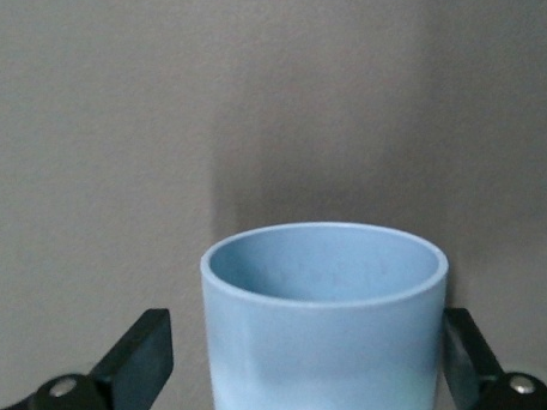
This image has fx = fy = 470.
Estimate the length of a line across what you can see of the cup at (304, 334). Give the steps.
Real size ≈ 6.8 cm
Edge pixels: (207, 334), (439, 334)
Size in the image = 439 - 207 = 232 px
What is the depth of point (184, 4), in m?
0.18
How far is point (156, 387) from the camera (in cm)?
13.9
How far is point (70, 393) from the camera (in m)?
0.10
